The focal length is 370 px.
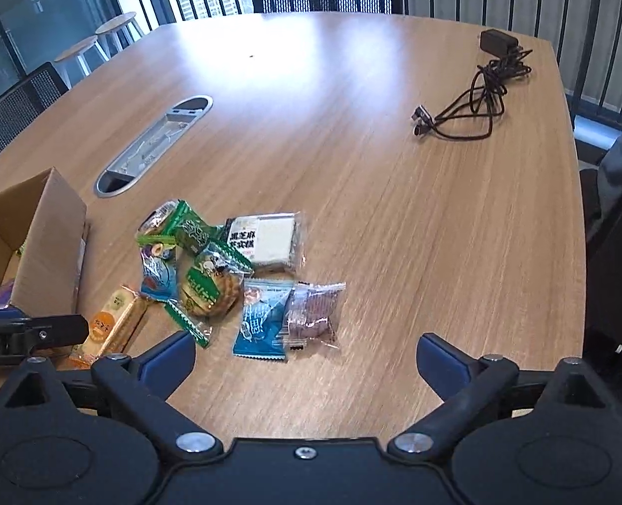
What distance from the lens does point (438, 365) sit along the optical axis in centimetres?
11.1

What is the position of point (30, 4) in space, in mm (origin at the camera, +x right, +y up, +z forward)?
(-1663, 1475, 1348)

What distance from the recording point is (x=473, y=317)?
0.284 m

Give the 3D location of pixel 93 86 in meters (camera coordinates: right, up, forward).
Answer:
(-0.564, 0.430, 0.780)

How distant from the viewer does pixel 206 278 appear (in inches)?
12.23

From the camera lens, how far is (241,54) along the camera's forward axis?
2.263ft

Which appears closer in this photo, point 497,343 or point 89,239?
point 497,343

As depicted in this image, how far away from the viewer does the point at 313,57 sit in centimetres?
62.3

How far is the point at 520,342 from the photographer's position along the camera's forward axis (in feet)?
0.860

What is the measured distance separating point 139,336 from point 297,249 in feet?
0.560

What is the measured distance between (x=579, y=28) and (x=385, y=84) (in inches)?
49.78

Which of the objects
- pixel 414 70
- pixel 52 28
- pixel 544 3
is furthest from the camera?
pixel 52 28

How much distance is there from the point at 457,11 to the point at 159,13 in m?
1.834

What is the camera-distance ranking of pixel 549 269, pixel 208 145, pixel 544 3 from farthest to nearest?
pixel 544 3 → pixel 208 145 → pixel 549 269

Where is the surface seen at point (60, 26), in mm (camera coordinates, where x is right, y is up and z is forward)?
(-1572, 1423, 1616)

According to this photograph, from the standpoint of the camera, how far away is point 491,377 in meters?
0.079

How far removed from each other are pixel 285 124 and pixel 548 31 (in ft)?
4.557

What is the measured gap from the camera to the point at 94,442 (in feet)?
0.165

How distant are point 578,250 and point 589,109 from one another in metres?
1.544

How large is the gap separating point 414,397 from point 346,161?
0.900 feet

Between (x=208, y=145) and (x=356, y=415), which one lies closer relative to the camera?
(x=356, y=415)

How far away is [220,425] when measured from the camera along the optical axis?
0.850 feet

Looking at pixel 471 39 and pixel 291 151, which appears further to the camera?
pixel 471 39
